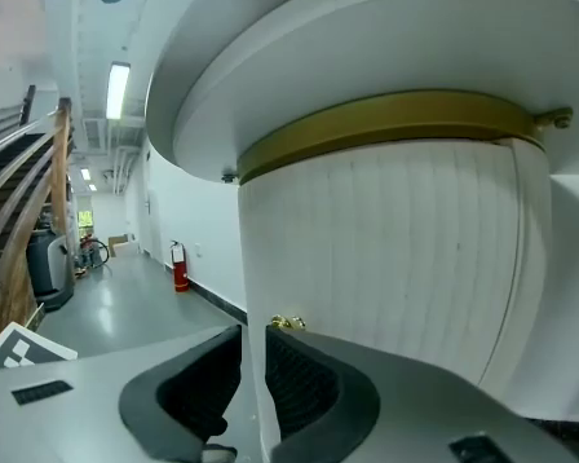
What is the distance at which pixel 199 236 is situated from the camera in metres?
1.36

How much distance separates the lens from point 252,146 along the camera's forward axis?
0.469 feet

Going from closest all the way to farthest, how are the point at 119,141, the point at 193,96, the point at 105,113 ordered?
the point at 193,96, the point at 105,113, the point at 119,141

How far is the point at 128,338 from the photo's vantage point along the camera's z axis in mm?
818

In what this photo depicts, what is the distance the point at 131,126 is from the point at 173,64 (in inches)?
140.35

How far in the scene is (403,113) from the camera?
0.08 meters

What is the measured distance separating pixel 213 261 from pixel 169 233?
3.351 ft

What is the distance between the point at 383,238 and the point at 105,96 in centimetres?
335.9

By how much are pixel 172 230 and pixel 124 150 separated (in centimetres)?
258.2

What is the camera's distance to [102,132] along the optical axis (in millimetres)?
2082

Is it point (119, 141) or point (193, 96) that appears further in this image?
point (119, 141)

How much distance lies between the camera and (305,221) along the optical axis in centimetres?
11.8

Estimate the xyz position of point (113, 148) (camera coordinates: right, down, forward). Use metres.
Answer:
(-3.227, -1.629, 2.612)

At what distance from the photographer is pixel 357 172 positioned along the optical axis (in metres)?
0.10

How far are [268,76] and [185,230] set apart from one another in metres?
1.72

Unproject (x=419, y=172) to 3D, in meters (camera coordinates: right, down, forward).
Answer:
(0.061, -0.027, 0.084)

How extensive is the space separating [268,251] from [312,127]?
0.293 feet

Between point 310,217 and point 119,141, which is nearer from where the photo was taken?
point 310,217

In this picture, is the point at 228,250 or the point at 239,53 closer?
the point at 239,53

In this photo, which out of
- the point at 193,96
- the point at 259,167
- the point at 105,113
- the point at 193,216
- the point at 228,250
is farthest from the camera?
the point at 105,113

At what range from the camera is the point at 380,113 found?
86 millimetres

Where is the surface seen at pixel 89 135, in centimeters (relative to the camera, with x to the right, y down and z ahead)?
(-320.2, -166.5, 203.0)

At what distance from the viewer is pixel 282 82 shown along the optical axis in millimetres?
78
